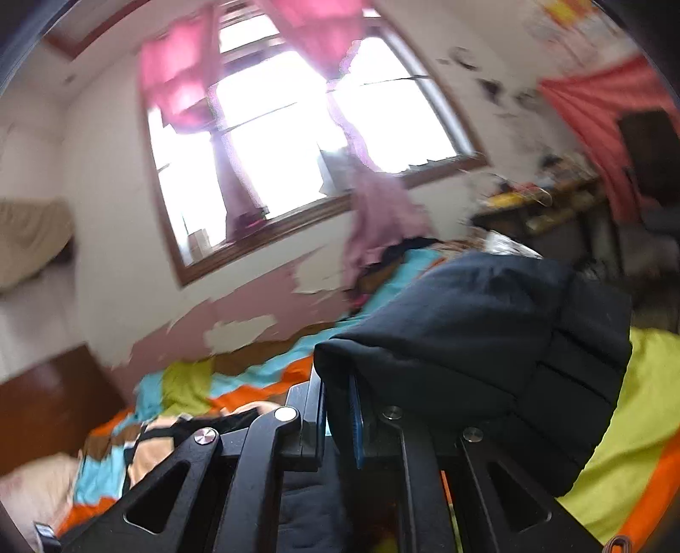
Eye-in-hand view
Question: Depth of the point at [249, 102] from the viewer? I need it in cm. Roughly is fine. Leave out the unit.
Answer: 108

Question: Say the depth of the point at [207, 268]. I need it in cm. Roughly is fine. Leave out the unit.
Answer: 119

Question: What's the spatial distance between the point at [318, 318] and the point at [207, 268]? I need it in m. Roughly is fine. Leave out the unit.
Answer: 0.62

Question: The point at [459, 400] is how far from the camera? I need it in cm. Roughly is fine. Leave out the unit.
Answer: 7

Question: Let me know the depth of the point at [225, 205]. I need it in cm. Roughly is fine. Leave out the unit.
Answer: 106

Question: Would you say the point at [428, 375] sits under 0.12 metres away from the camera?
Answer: yes

